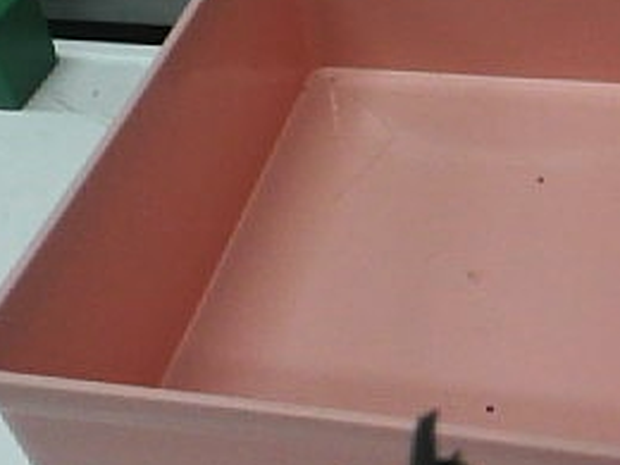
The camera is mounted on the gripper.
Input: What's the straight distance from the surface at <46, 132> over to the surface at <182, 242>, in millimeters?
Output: 166 millimeters or so.
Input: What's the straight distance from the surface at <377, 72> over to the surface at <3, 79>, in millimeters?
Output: 190 millimeters or so.
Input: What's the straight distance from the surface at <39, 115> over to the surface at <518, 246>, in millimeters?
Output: 267 millimeters or so.
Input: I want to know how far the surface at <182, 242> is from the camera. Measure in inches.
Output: Close to 18.5 inches.
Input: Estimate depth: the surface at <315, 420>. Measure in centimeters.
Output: The surface at <315, 420> sits about 30.6 centimeters away.
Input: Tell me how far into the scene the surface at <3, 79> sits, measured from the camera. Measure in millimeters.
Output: Around 609 millimeters.
